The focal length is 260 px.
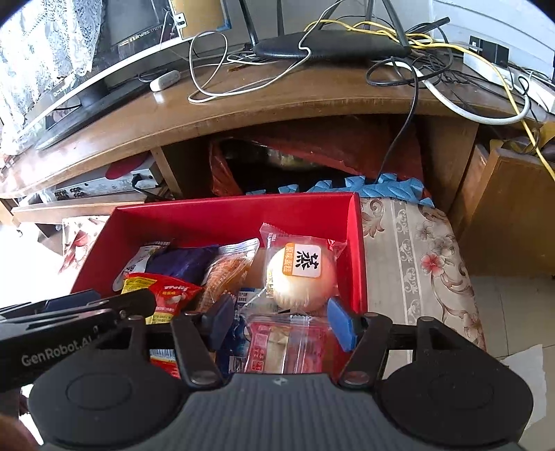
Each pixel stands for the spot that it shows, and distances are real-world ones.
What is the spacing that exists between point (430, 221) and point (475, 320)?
0.120 metres

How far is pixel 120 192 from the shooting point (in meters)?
0.346

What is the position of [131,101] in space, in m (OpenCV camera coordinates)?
(-0.288, -0.273, 0.389)

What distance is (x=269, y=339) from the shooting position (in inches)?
6.90

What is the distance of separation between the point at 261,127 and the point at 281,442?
0.357 metres

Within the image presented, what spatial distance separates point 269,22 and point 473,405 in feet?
2.179

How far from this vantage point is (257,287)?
23.5 centimetres

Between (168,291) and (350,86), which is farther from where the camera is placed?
(350,86)

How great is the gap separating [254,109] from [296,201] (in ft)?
0.326

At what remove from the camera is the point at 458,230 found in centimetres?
29.3

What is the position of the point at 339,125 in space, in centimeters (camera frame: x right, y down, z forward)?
(8.3, -16.3, 33.2)

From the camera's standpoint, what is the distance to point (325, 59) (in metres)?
0.272

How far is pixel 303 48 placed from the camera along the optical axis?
0.864 ft

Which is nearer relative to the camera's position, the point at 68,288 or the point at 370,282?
the point at 370,282

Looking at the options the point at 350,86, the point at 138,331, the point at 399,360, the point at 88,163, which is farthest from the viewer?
the point at 88,163

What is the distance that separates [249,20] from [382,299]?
48.0cm

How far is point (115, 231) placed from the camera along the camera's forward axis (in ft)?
0.891

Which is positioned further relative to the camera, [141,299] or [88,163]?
[88,163]

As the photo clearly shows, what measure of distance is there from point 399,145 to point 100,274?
47.4 centimetres

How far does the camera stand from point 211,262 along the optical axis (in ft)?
0.848

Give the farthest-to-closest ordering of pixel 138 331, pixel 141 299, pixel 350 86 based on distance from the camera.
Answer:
pixel 350 86, pixel 141 299, pixel 138 331

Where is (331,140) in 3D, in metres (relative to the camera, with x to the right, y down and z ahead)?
(0.069, -0.136, 0.327)

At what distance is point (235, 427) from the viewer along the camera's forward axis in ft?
0.132
